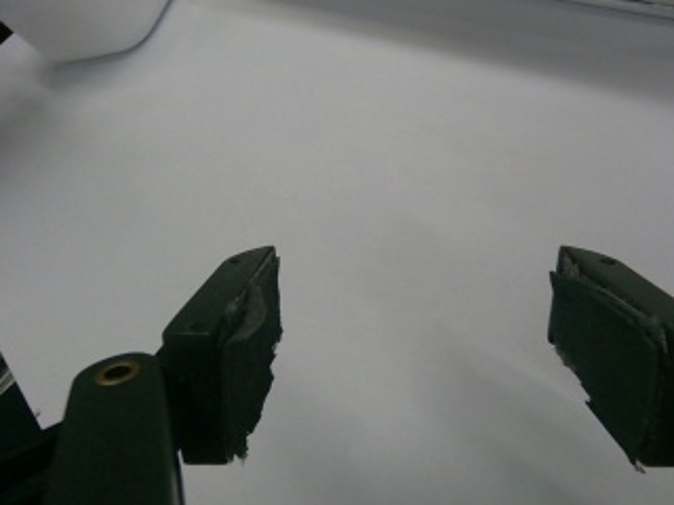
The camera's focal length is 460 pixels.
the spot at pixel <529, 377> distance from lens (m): 0.150
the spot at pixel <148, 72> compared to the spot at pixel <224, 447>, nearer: spot at pixel <224, 447>
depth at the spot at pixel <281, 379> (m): 0.189
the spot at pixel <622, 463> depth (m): 0.129
